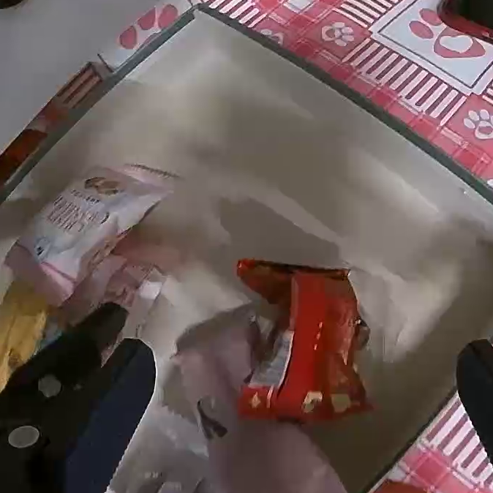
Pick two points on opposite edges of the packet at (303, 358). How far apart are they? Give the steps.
True span ≈ 5.3 cm
Edges: (303, 266), (304, 420)
Span in pixels = √((304 − 303)² + (420 − 266)²) = 154 px
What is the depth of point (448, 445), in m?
0.161
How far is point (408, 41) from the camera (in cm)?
23.9
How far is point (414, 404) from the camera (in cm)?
16.5
